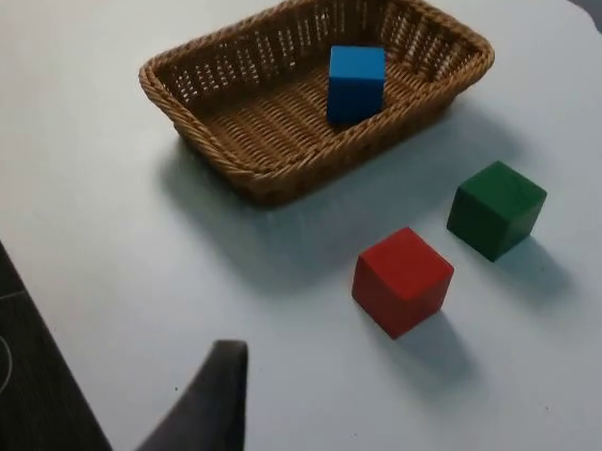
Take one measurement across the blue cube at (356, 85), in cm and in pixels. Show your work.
Real span ~ 5.0 cm
Opposite edges: (329, 84), (383, 87)
Span in the image = sqrt((383 - 329)**2 + (87 - 84)**2) = 54 px
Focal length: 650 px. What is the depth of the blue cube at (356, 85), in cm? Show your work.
Depth = focal length * real span / span in the image = 650 * 5.0 / 54 = 60.2 cm
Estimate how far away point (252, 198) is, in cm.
56.7
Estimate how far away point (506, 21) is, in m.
0.777
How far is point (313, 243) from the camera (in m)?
0.540
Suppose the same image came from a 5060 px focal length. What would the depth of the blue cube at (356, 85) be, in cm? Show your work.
Depth = focal length * real span / span in the image = 5060 * 5.0 / 54 = 468.5 cm
